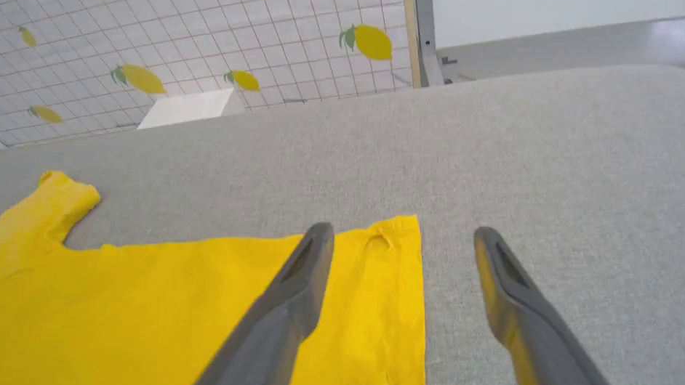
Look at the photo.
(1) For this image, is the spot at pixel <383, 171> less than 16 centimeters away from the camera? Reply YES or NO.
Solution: NO
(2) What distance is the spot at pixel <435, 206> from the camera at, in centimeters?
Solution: Approx. 26.6 centimeters
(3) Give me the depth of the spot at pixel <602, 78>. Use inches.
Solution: Approx. 13.6 inches
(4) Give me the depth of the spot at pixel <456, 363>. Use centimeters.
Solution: Approx. 19.1 centimeters
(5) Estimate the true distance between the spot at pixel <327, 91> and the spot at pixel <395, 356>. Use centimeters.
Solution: Approx. 81.9 centimeters
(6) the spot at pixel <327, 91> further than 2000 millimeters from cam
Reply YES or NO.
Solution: NO
